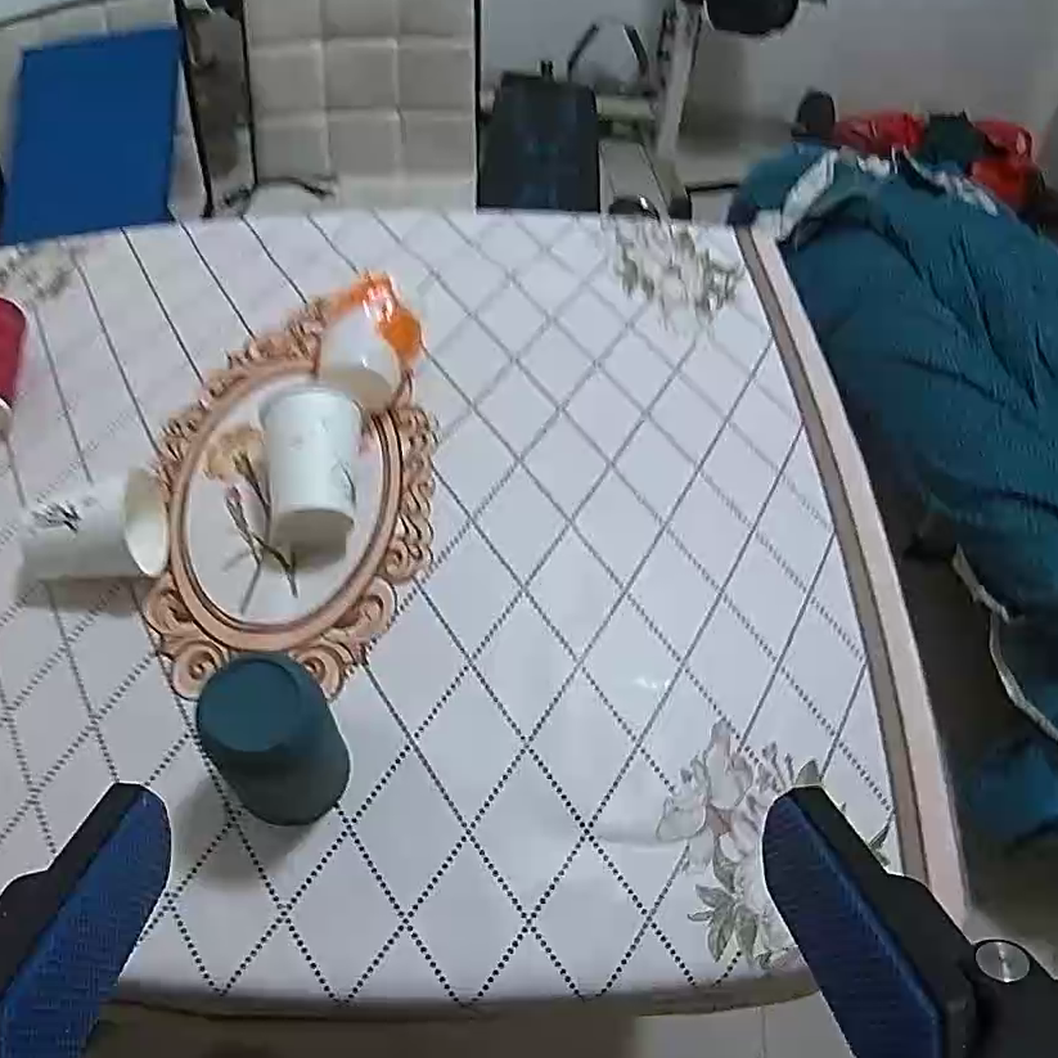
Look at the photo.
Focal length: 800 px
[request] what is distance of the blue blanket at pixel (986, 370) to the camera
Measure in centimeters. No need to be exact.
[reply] 114 cm
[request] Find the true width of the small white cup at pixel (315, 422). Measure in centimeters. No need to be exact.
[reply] 5 cm
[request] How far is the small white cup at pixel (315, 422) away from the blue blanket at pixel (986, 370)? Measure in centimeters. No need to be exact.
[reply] 122 cm
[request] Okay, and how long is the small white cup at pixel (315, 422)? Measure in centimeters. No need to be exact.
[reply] 11 cm
